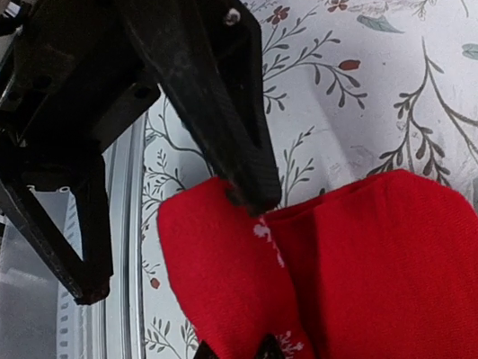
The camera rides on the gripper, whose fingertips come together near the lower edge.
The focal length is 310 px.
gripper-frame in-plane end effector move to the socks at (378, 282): 43 mm to the right, 24 mm up
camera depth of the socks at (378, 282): 86 mm
